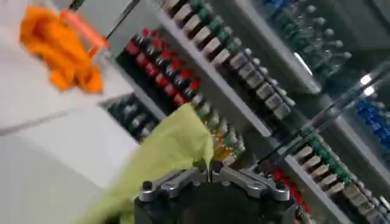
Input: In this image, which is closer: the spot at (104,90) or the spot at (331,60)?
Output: the spot at (104,90)
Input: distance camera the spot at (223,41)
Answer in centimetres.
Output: approx. 104.5 cm
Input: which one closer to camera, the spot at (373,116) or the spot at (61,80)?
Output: the spot at (61,80)
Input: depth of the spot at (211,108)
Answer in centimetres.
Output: approx. 122.2 cm
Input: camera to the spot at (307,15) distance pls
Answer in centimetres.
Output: approx. 103.3 cm
